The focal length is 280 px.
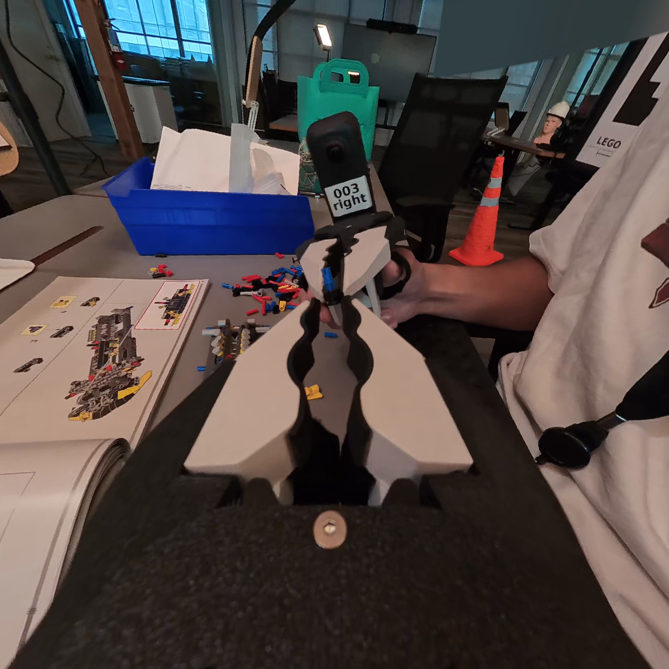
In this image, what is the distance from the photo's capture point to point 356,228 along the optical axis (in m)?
0.238

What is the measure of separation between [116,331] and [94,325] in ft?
0.094

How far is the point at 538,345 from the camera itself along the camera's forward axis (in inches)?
11.49

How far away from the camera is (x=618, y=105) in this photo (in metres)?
0.504

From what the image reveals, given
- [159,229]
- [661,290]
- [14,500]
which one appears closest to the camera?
[14,500]

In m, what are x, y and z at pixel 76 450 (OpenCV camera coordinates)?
(-0.169, 0.076, 0.184)

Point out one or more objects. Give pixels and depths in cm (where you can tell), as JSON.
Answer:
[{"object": "open instruction booklet", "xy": [90, 354], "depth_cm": 28.4}, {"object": "blue bin", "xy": [210, 221], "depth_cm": 43.3}, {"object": "half-built black chassis", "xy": [235, 338]}]

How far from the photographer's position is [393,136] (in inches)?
50.03

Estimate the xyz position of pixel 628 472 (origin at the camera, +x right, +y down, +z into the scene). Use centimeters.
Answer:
(20.5, 9.6, 19.6)

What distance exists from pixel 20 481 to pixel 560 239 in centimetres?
50.9

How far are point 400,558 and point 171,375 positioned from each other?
290mm

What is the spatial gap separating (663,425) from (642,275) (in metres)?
0.108

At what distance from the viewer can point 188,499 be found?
0.189 feet

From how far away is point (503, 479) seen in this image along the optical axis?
0.201ft

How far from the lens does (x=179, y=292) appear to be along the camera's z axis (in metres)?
0.381

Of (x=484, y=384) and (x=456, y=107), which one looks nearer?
(x=484, y=384)

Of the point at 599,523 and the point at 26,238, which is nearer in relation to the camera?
the point at 599,523

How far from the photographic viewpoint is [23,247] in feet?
1.428
